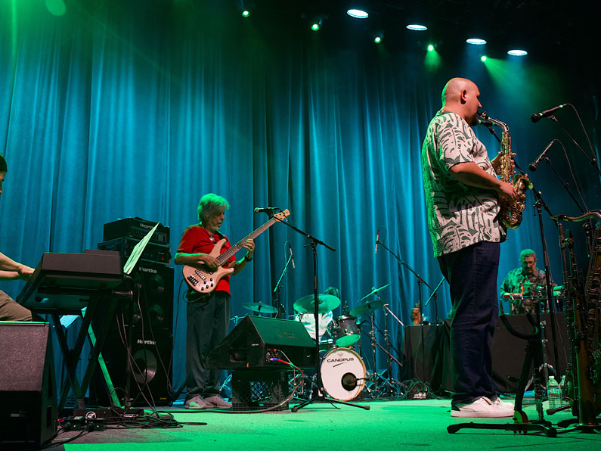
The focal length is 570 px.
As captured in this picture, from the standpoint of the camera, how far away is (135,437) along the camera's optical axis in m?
2.20

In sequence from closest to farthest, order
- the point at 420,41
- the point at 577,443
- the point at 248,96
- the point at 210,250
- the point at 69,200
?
the point at 577,443
the point at 210,250
the point at 69,200
the point at 248,96
the point at 420,41

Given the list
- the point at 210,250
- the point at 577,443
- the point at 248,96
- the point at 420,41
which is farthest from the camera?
the point at 420,41

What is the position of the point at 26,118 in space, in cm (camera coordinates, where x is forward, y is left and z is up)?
(585, 289, 113)

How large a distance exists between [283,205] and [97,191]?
225 centimetres

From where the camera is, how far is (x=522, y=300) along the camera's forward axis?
250 inches

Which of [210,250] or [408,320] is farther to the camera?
[408,320]

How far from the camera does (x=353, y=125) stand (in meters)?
7.97

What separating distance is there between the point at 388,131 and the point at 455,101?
510 centimetres

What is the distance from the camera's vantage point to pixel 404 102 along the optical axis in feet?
27.8

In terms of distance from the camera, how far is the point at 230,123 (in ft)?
23.0

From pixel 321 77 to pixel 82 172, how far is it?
3.52 metres

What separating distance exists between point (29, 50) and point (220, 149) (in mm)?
2336

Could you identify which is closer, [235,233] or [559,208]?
[235,233]

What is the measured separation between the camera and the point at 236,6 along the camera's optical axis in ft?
23.8

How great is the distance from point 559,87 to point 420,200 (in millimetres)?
2882

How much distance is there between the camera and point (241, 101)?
7.15m

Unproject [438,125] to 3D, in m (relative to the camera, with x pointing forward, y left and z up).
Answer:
(3.05, -0.73, 0.52)

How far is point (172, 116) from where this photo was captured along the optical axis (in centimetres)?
670

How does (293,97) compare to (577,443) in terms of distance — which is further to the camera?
(293,97)

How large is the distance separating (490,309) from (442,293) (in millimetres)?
5255

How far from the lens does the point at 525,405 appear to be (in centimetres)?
412

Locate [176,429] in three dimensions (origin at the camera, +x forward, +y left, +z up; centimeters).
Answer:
(258, 57, -94)
